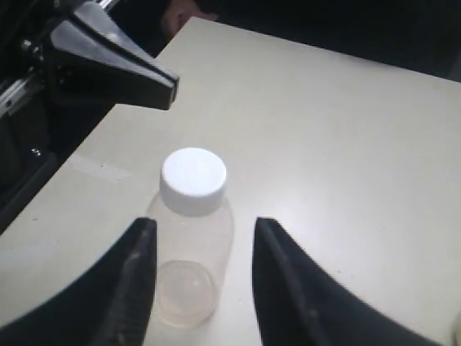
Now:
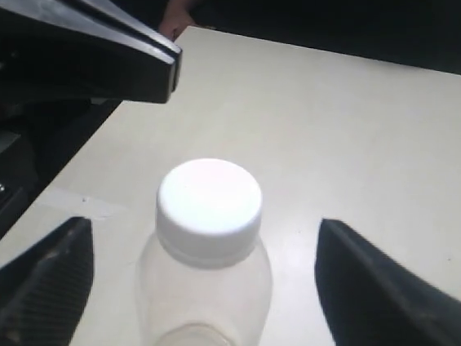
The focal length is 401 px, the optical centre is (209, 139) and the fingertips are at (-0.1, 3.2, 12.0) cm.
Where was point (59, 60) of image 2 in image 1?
[100, 80]
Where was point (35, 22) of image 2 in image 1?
[89, 59]
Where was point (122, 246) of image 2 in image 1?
[132, 203]
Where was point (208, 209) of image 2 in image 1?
[192, 180]
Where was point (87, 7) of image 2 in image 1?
[119, 49]
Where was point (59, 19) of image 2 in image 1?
[102, 58]
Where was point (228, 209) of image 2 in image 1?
[205, 181]
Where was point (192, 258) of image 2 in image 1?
[182, 210]
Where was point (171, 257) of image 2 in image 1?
[169, 209]
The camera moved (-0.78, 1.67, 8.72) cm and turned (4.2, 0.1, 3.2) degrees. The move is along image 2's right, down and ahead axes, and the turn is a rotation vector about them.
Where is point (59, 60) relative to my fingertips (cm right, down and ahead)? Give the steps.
Match in image 1: (100, 80)
Lens distortion: small
Corrected for the turn = (100, 80) rotated by (-4.2, -0.1, -3.2) degrees = (98, 116)
Shift in y = 116 - 60 = 56 px
Pixels from centre = 116 - 139 = -23 px
Depth = (focal length * move down - pixels from centre * move ahead) / shift = (401 * 1.67 - (-23) * 8.72) / 56 = (669.67 - (-200.56)) / 56 = 870.23 / 56 = 15.5 cm
Right of the camera = (x - centre x) * depth / focal length = (59 - 209) * 15.5 / 401 = -5.8 cm
Down from the camera = (y - centre y) * depth / focal length = (60 - 139) * 15.5 / 401 = -3.1 cm
Offset = (right, down, depth) - fingertips = (-5.8, -3.1, 15.5) - (-0.1, 3.2, 12.0) = (-5.7, -6.3, 3.5) cm
Would closing now pinch that exact spot? no
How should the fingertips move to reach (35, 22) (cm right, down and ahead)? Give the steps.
Match in image 1: (89, 59)
Lens distortion: small
Corrected for the turn = (89, 59) rotated by (-4.2, -0.1, -3.2) degrees = (86, 96)
Shift in y = 96 - 22 = 74 px
Pixels from centre = 96 - 139 = -43 px
Depth = (focal length * move down - pixels from centre * move ahead) / shift = (401 * 1.67 - (-43) * 8.72) / 74 = (669.67 - (-374.96)) / 74 = 1044.63 / 74 = 14.1 cm
Right of the camera = (x - centre x) * depth / focal length = (35 - 209) * 14.1 / 401 = -6.1 cm
Down from the camera = (y - centre y) * depth / focal length = (22 - 139) * 14.1 / 401 = -4.1 cm
Offset = (right, down, depth) - fingertips = (-6.1, -4.1, 14.1) - (-0.1, 3.2, 12.0) = (-6.0, -7.3, 2.1) cm
Would closing now pinch that exact spot? no
